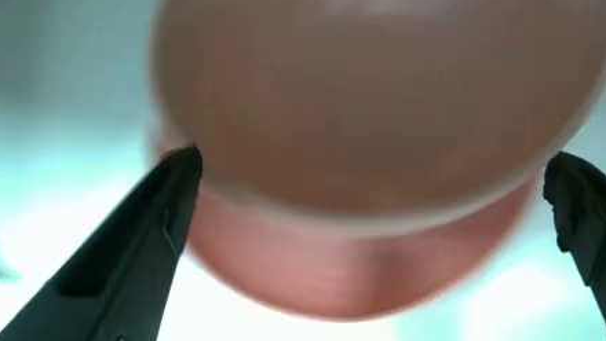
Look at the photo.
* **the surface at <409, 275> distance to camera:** 15 cm.
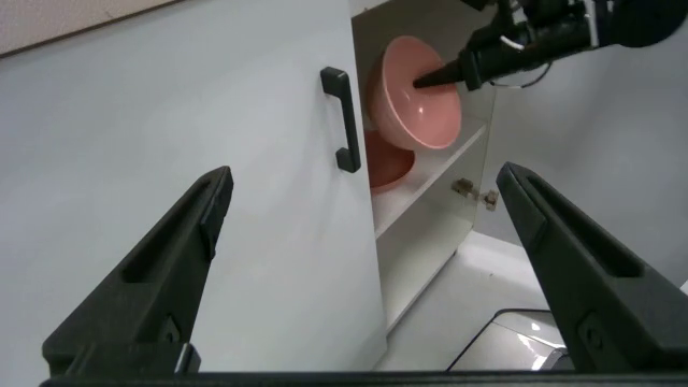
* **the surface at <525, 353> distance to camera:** 74 cm.
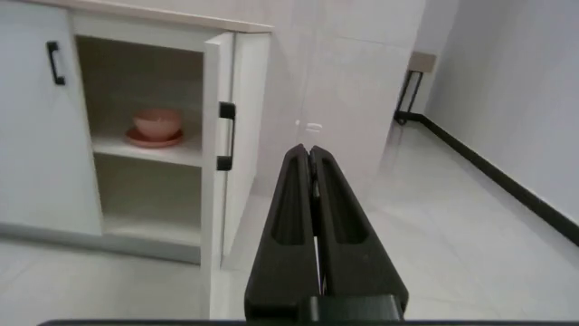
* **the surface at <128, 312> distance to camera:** 80 cm.
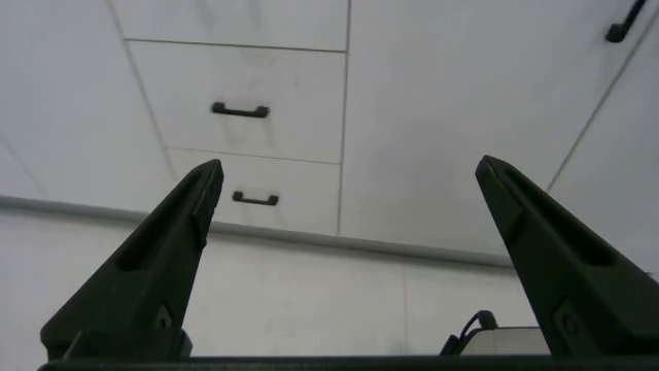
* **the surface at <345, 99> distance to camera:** 57 cm.
